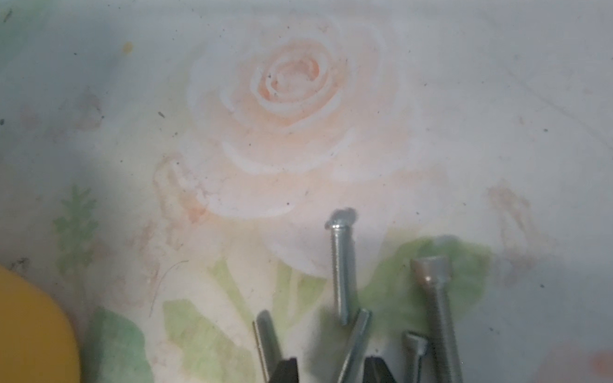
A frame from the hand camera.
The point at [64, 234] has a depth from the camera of fourteen centimetres.
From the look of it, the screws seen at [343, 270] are eleven centimetres from the camera.
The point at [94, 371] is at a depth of thirteen centimetres.
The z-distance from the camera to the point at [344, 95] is thirteen centimetres.
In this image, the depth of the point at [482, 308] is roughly ten centimetres.
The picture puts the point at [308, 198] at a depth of twelve centimetres.
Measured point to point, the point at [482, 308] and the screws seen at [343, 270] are five centimetres apart.
